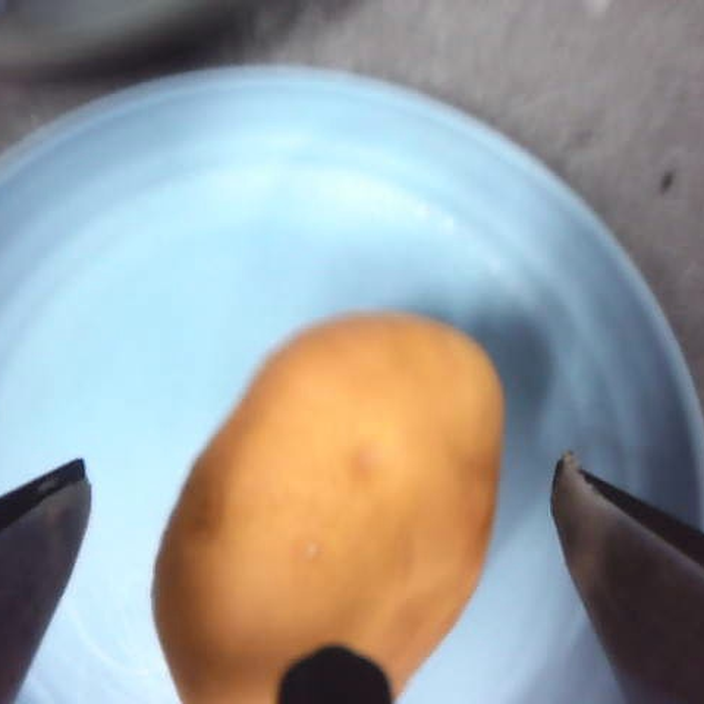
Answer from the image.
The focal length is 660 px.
How far must the end effector travel sideways and vertically to aim directly at the plate at pixel (138, 264) (millimeters)? Left by 50 millimeters, up by 29 millimeters.
The plate at pixel (138, 264): how far in front of the fingers, along the direction the hand points (millimeters)? 59 millimeters.
i need the depth for the potato at pixel (342, 500)
Give it in millimeters. 111 millimeters.
